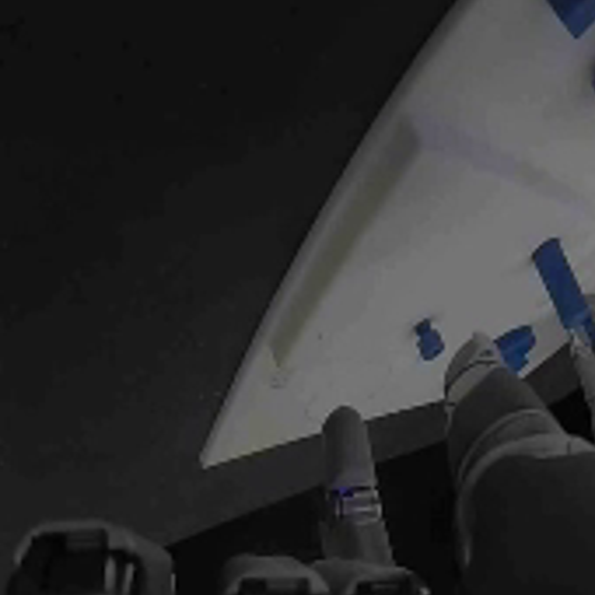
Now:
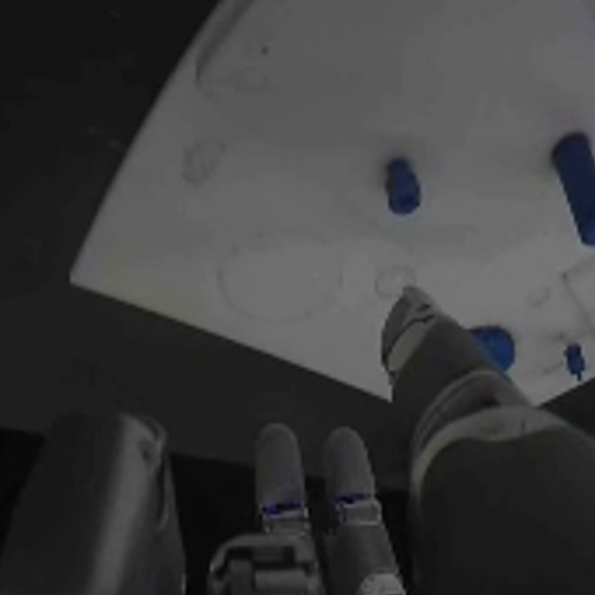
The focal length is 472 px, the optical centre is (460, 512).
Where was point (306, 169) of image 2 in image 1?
[355, 359]
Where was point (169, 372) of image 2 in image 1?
[273, 464]
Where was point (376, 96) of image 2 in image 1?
[393, 306]
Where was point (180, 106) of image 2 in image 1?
[258, 369]
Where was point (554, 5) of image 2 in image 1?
[506, 196]
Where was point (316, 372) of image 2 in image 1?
[381, 412]
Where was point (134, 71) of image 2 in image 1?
[220, 368]
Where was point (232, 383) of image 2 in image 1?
[320, 446]
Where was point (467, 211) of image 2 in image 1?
[474, 307]
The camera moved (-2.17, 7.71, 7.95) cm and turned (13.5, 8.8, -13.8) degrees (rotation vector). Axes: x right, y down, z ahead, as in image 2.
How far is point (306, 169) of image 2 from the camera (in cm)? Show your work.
Same point in image 1: (355, 359)
Lens distortion: too large to triangulate
Depth by eye ≈ 14.9 cm
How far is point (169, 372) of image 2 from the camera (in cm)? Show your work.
Same point in image 1: (273, 464)
Lens distortion: too large to triangulate
Depth by eye ≈ 24.8 cm
